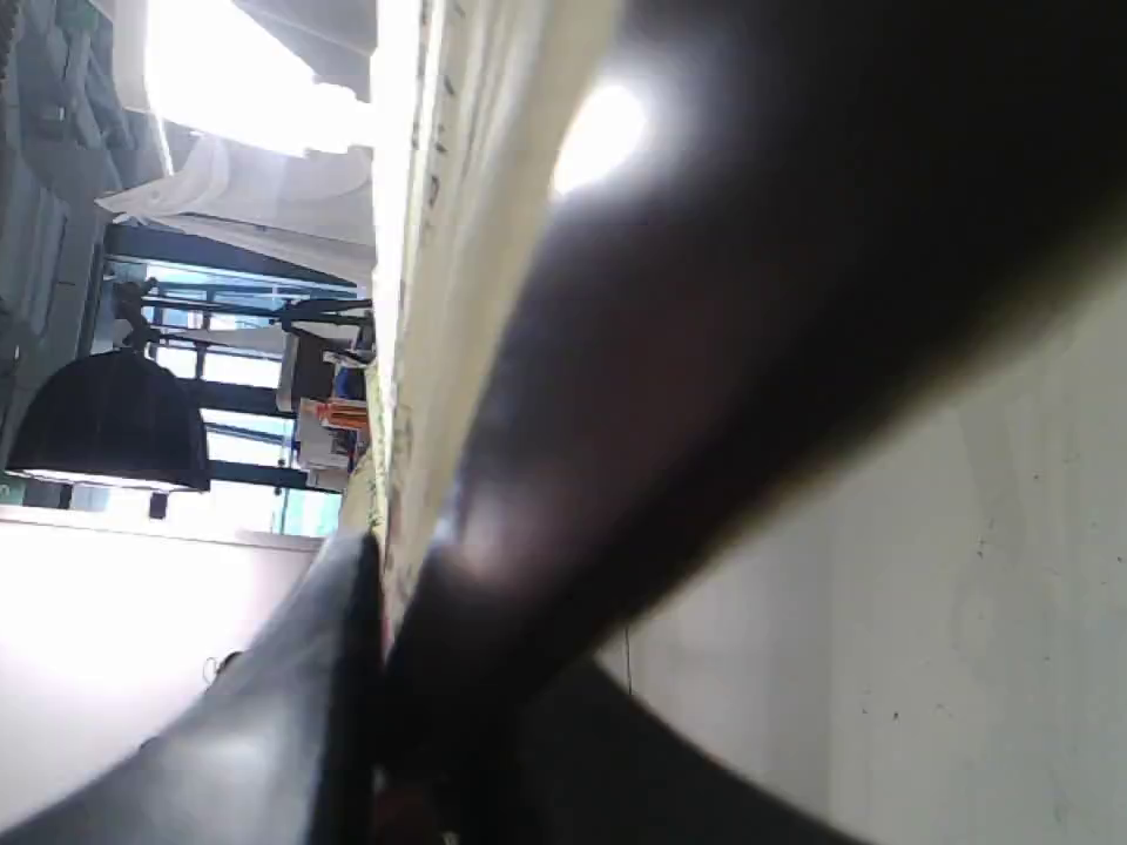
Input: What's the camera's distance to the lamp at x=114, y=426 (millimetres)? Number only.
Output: 3510
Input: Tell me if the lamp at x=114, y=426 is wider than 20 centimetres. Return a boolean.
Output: true
